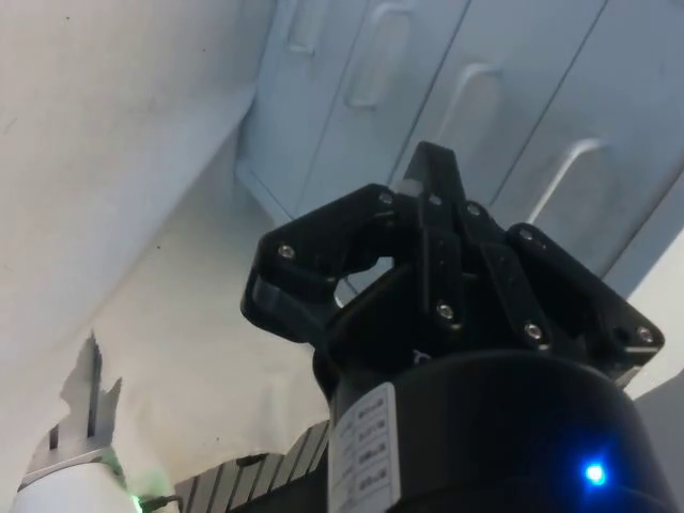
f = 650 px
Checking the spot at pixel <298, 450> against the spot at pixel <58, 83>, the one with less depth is the spot at pixel <58, 83>.
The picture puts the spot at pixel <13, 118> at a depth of 44.3 cm.
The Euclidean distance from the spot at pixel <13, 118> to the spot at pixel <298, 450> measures 77.8 cm.
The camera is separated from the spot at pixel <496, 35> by 34.9 cm.
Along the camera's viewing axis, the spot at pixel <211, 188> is 58.3 cm out.
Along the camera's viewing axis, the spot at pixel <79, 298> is 57.1 cm out.
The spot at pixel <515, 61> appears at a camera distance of 34.2 cm.
